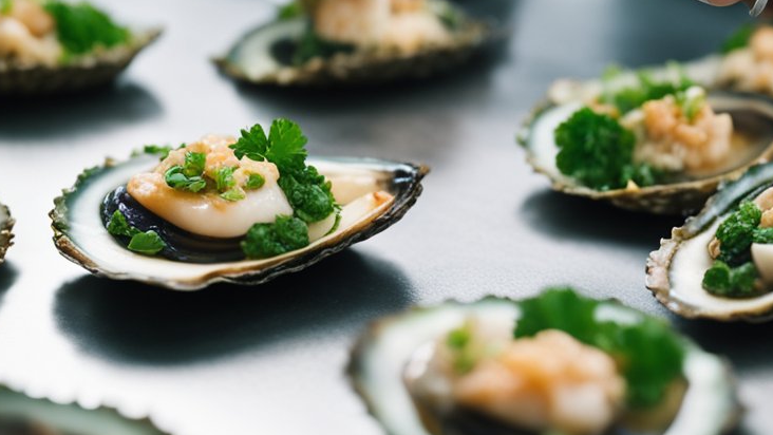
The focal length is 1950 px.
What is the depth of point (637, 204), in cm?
62.4
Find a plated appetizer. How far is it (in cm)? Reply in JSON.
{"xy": [542, 396], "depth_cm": 47.2}
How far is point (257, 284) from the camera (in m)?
0.572
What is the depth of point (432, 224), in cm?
63.4
